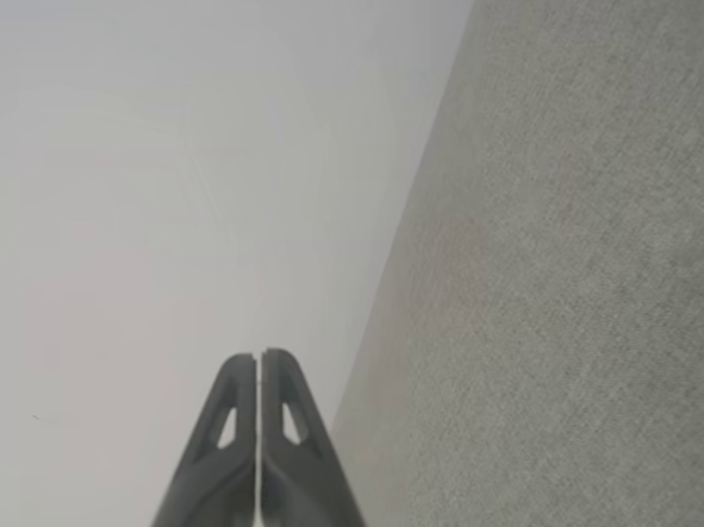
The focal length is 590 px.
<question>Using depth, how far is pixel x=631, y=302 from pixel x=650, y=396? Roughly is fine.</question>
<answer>about 0.03 m</answer>
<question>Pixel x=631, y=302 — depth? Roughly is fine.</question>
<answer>about 0.20 m</answer>
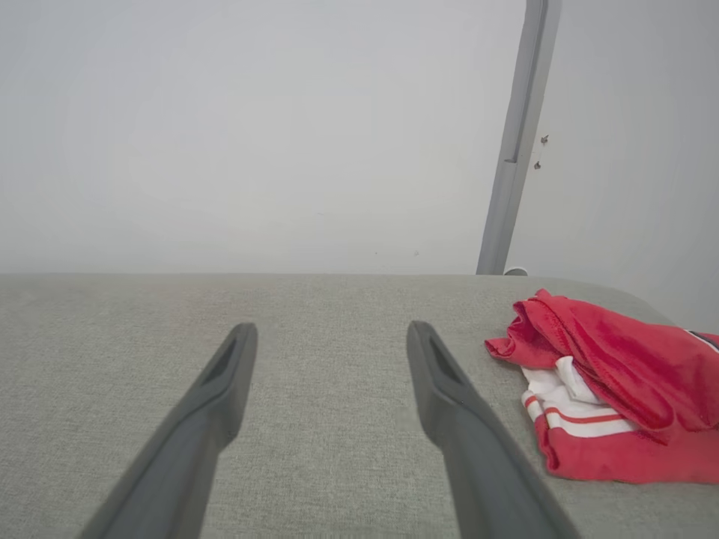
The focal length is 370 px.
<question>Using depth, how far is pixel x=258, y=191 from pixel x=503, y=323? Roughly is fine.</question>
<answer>about 0.40 m</answer>
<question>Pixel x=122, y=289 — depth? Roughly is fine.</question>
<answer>about 0.40 m</answer>
